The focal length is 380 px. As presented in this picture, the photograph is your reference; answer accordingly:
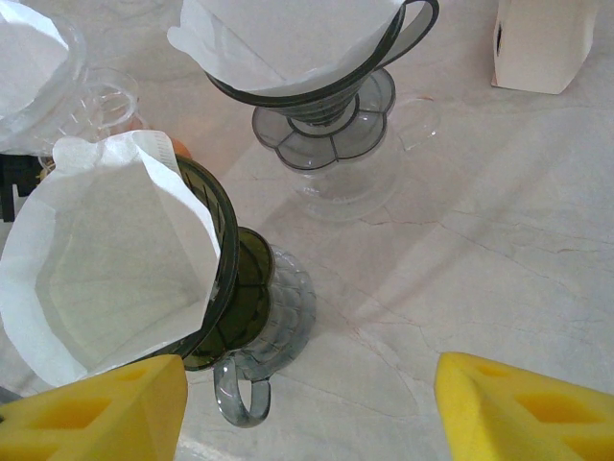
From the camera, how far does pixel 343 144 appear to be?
0.239 meters

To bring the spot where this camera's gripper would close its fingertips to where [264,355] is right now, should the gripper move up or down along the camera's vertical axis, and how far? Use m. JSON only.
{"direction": "down", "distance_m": 0.051}

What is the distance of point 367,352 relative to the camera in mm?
292

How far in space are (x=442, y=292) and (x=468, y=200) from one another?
0.081 m

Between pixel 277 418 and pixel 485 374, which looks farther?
pixel 277 418

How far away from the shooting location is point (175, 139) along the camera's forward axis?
0.398 meters

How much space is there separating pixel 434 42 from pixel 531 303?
0.258m

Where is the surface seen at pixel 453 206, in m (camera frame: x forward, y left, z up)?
(0.313, -0.125, 0.022)

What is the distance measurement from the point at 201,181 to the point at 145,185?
33 millimetres

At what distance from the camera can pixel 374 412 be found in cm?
27.8

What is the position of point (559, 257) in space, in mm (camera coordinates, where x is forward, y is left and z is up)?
(282, -194, -20)

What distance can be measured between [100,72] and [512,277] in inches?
19.80

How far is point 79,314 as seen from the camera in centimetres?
17.4

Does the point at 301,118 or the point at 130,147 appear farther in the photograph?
the point at 301,118

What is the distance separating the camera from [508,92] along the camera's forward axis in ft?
1.091

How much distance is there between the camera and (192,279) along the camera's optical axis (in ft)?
0.740

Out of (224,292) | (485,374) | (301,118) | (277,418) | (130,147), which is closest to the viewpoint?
(485,374)

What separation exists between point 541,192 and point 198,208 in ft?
0.908

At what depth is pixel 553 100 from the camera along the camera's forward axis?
12.64 inches

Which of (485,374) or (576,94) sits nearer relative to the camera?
(485,374)

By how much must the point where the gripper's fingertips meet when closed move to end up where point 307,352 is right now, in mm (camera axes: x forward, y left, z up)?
(209, -2, -62)

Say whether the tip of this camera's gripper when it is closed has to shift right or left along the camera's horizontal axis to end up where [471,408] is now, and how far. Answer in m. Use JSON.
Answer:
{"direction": "right", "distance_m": 0.033}

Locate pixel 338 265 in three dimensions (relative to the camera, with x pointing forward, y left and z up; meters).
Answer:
(0.319, -0.030, -0.028)

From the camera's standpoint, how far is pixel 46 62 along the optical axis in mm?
222

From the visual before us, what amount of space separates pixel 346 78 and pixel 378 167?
0.179 m

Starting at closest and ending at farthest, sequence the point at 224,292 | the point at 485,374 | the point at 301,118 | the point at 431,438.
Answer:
the point at 485,374 → the point at 224,292 → the point at 301,118 → the point at 431,438

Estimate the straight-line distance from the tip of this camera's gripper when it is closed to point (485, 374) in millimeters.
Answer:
40
